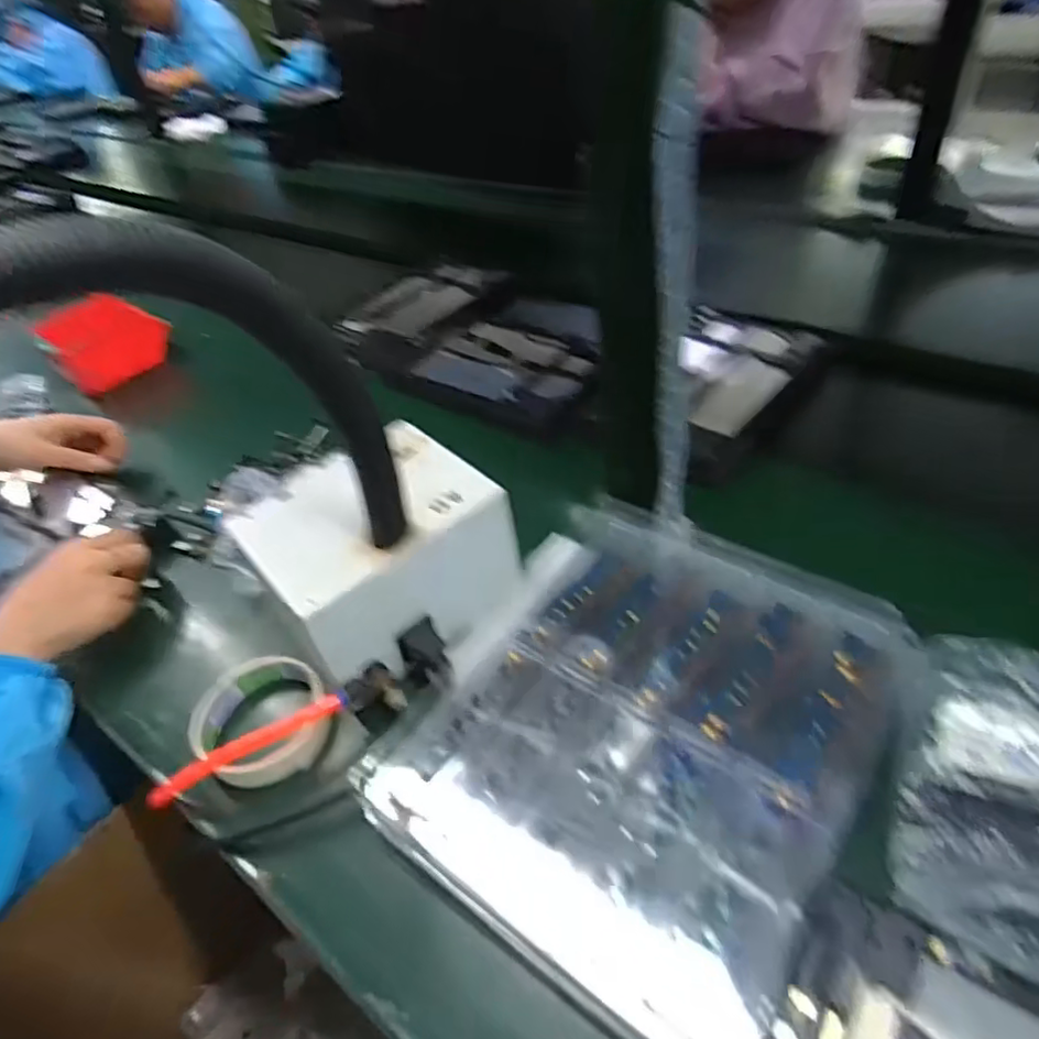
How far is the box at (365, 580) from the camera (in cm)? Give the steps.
Edges: (303, 634), (506, 491)
Real span ≈ 18.0 cm
Span in the image = √((506 − 303)² + (634 − 491)²) = 248 px
Focal length ≈ 680 px
Depth = focal length × real span ÷ span in the image = 680 × 18.0 ÷ 248 = 49.4 cm
